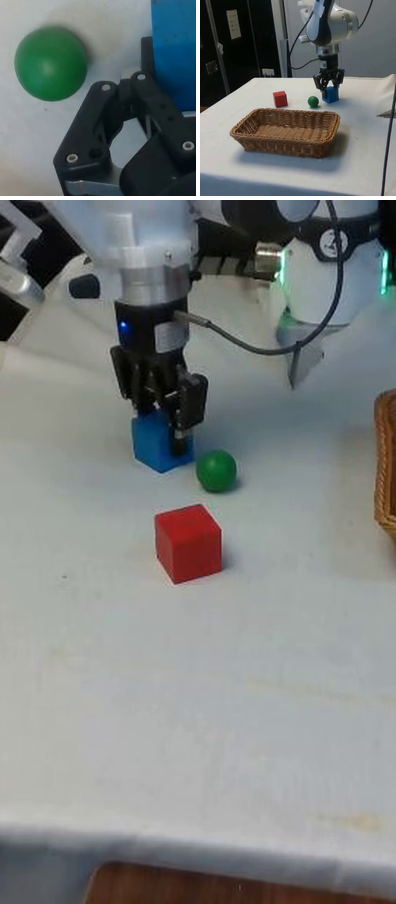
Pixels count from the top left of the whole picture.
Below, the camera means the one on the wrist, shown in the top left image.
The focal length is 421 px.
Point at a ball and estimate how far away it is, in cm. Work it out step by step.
Location: (51, 62)
Endpoints: (43, 100), (59, 27)
Span in the image = sqrt((59 - 43)^2 + (100 - 27)^2) = 75 px
Real span ≈ 4.4 cm
Distance from the camera = focal length * real span / span in the image = 421 * 4.4 / 75 = 24.7 cm
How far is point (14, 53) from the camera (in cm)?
27.6
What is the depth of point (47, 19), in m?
0.260
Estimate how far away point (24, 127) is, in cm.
32.3
